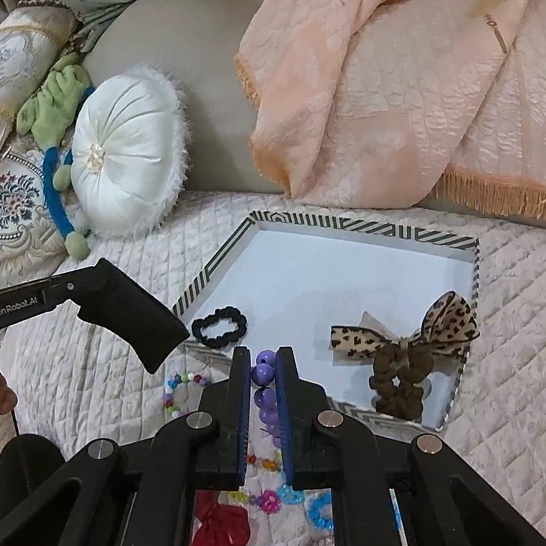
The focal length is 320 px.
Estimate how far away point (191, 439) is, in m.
0.069
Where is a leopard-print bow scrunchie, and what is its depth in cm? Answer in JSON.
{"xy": [446, 333], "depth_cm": 24.3}
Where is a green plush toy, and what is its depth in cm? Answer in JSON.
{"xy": [49, 111], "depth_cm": 69.6}
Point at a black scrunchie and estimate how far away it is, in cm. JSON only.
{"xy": [231, 314], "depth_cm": 38.9}
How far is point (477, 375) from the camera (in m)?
0.241
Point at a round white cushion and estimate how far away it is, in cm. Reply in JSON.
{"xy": [130, 132], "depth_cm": 54.5}
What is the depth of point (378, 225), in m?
0.381
